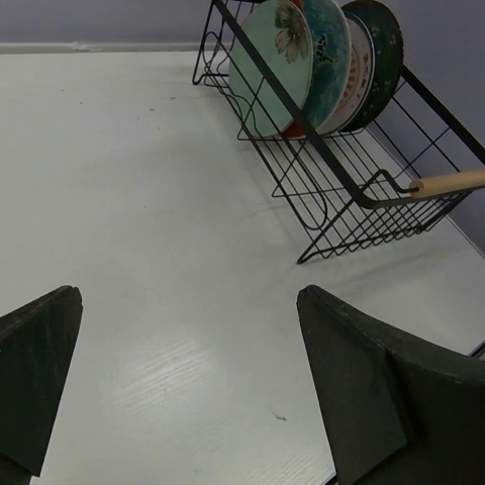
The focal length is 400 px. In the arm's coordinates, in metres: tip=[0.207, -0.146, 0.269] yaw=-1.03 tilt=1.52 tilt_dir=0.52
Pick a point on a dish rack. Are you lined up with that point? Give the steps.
Dish rack: at (345, 182)
Going straight down, the gripper lands at: (109, 430)
Error right in the picture ≈ 0.205 m
Error up in the picture ≈ 0.234 m
Picture right, in the arm's axes = (cos(yaw), sin(yaw)) = (cos(-1.03), sin(-1.03)) = (0.515, -0.857)
Picture up, in the arm's axes = (-sin(yaw), cos(yaw)) = (0.857, 0.515)
Move = error right × picture right + error up × picture up = 0.205 × (0.515, -0.857) + 0.234 × (0.857, 0.515) = (0.306, -0.055) m
Target = tip + move = (0.207, -0.146) + (0.306, -0.055) = (0.513, -0.201) m
Distance to move = √(0.306² + (-0.055)²) = 0.311 m
Lined up (within 0.02 m)? 0.311 ≥ 0.02, so no
